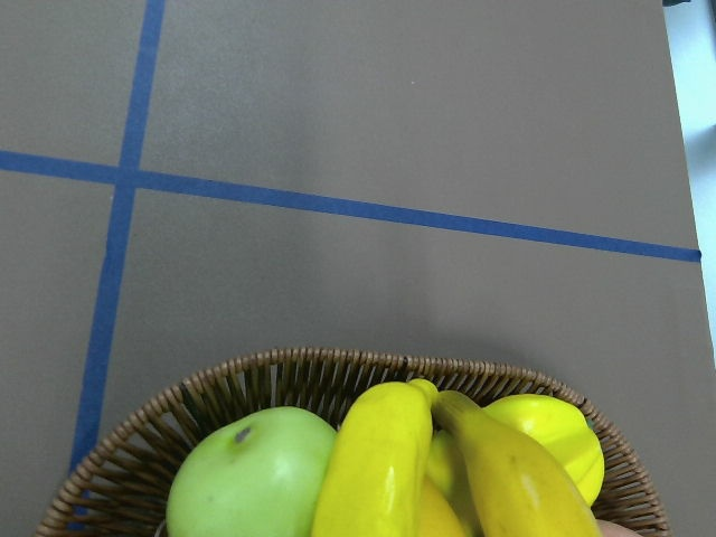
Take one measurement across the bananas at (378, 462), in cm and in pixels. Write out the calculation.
Actual span ≈ 3.4 cm
Edge pixels: (331, 455), (426, 471)
Apparent span = √((426 - 331)² + (471 - 455)²) = 96 px
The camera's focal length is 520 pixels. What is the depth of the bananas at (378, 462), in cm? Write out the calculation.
Distance from the camera = focal length · actual span / apparent span = 520 · 3.4 / 96 = 18.4 cm
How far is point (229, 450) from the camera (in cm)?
20.5
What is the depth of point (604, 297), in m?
0.35
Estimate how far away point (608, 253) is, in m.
0.36
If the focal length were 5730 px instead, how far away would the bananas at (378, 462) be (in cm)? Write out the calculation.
Distance from the camera = focal length · actual span / apparent span = 5730 · 3.4 / 96 = 202.9 cm
